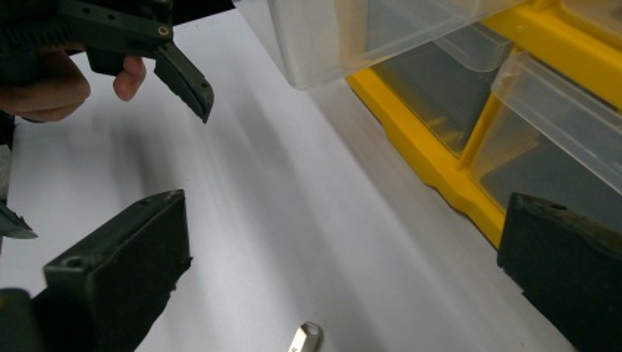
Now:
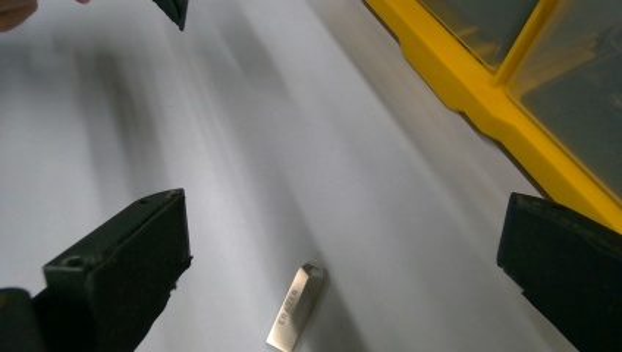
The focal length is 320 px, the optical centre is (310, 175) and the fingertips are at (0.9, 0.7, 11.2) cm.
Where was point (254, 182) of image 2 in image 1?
[259, 248]
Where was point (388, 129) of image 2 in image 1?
[374, 202]
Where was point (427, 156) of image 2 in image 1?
[407, 226]
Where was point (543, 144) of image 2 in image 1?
[500, 218]
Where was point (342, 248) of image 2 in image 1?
[336, 308]
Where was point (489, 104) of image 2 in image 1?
[455, 185]
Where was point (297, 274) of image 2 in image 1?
[296, 333]
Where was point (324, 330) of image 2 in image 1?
out of view
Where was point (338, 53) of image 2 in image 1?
[332, 134]
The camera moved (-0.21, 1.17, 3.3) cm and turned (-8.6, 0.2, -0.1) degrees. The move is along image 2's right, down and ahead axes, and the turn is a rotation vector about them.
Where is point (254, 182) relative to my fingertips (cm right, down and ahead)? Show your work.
In image 1: (259, 248)
Lens distortion: small
With the camera's turn undone = (259, 248) rotated by (8.6, -0.2, 0.1) degrees = (259, 199)
Parallax in y = 199 - 182 = 17 px
Pixels from centre = 199 - 175 = 24 px
Depth = (focal length * move down - pixels from centre * move ahead) / parallax = (320 * 1.17 - 24 * 3.3) / 17 = (374.4 - 79.2) / 17 = 295.2 / 17 = 17.4 cm
Right of the camera = (x - centre x) * depth / focal length = (254 - 310) * 17.4 / 320 = -3.0 cm
Down from the camera = (y - centre y) * depth / focal length = (182 - 175) * 17.4 / 320 = 0.4 cm
From the fingertips = (right, down, depth) - fingertips = (-3.0, 0.4, 17.4) - (0.9, 0.7, 11.2) = (-3.9, -0.3, 6.2) cm
Is that point where the fingertips would close? no
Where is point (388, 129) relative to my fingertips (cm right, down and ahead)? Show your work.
In image 1: (374, 202)
Lens distortion: small
With the camera's turn undone = (374, 202) rotated by (8.6, -0.2, 0.1) degrees = (373, 154)
Parallax in y = 154 - 129 = 25 px
Pixels from centre = 154 - 175 = -21 px
Depth = (focal length * move down - pixels from centre * move ahead) / parallax = (320 * 1.17 - (-21) * 3.3) / 25 = (374.4 - (-69.3)) / 25 = 443.7 / 25 = 17.7 cm
Right of the camera = (x - centre x) * depth / focal length = (388 - 310) * 17.7 / 320 = 4.3 cm
Down from the camera = (y - centre y) * depth / focal length = (129 - 175) * 17.7 / 320 = -2.5 cm
From the fingertips = (right, down, depth) - fingertips = (4.3, -2.5, 17.7) - (0.9, 0.7, 11.2) = (3.4, -3.2, 6.5) cm
Is that point where the fingertips would close? no
